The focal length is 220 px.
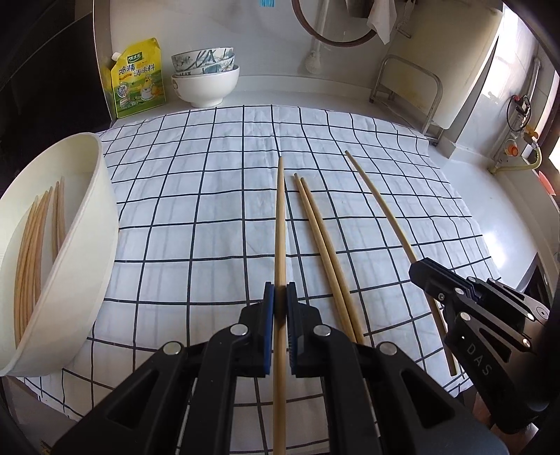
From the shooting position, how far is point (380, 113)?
1.444ft

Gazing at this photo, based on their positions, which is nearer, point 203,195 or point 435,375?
point 435,375

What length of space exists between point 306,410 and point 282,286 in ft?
0.309

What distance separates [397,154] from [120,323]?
440mm

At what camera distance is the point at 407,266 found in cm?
18.9

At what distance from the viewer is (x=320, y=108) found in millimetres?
392

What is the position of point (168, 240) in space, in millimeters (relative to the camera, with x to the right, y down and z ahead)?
(-103, 5, 179)

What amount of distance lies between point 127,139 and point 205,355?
1.210ft

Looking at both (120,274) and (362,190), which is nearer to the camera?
(120,274)

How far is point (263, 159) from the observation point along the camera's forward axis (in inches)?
10.09

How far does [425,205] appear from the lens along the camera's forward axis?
24.6 centimetres

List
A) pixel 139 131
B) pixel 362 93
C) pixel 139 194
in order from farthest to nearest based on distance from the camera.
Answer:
pixel 362 93
pixel 139 131
pixel 139 194

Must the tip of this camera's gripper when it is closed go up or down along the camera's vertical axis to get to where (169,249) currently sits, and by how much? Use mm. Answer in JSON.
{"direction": "up", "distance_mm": 22}

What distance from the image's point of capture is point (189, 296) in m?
0.153

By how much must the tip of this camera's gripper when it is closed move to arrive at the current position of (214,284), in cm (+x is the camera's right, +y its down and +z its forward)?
(-5.1, 0.5, 3.0)

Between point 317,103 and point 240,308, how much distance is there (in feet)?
1.468

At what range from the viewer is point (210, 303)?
0.152 m

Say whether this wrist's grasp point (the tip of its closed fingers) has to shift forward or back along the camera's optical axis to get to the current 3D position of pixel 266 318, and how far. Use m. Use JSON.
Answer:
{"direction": "back", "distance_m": 0.046}

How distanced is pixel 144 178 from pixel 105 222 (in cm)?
11.3

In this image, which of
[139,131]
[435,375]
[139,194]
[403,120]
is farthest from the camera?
[403,120]

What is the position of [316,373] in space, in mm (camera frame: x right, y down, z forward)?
(13, 50, 65)

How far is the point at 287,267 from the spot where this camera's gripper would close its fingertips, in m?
0.047

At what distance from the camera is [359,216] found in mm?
218

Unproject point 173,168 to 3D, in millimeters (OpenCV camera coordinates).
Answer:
(-132, -83, 234)

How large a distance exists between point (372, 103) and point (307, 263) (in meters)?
0.557

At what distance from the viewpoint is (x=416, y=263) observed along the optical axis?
0.138 meters

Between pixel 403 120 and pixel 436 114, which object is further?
pixel 403 120
